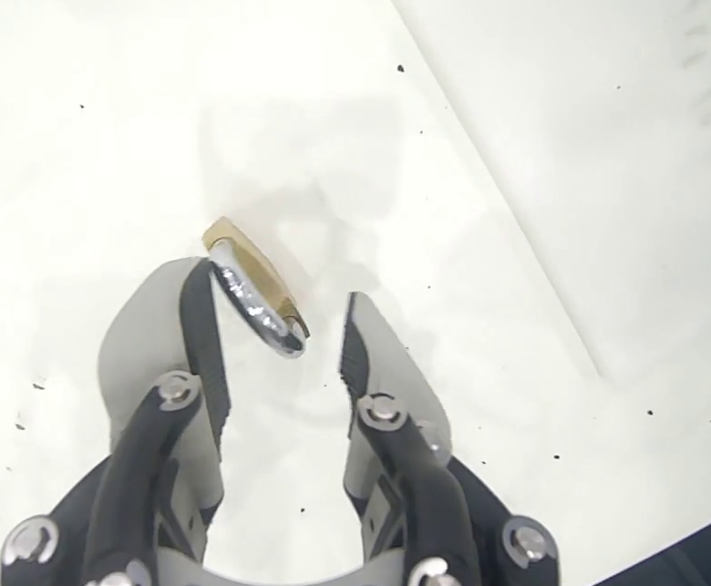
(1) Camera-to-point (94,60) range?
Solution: About 0.132 m
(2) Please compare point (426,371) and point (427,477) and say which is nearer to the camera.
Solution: Point (427,477)
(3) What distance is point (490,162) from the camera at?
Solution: About 0.161 m
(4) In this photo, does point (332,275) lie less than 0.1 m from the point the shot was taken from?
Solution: No
